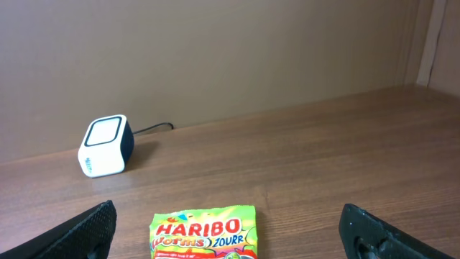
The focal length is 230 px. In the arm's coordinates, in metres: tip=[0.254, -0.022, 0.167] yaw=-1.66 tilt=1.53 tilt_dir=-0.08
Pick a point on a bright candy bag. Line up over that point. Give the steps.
Bright candy bag: at (213, 233)
Spot straight below the gripper: below the image
Error right in the image ≈ -0.046 m
Error up in the image ≈ 0.124 m
Image right, in the arm's axes = (cos(yaw), sin(yaw)) = (cos(-1.66), sin(-1.66)) = (-0.089, -0.996)
Image up, in the arm's axes = (-sin(yaw), cos(yaw)) = (0.996, -0.089)
Move = error right · image right + error up · image up = -0.046 · (-0.089, -0.996) + 0.124 · (0.996, -0.089) = (0.128, 0.035) m
Target = tip + move = (0.254, -0.022) + (0.128, 0.035) = (0.382, 0.013) m
Distance to move = √(0.128² + 0.035²) = 0.133 m
Lined up already (within 0.02 m)? 0.133 ≥ 0.02, so no
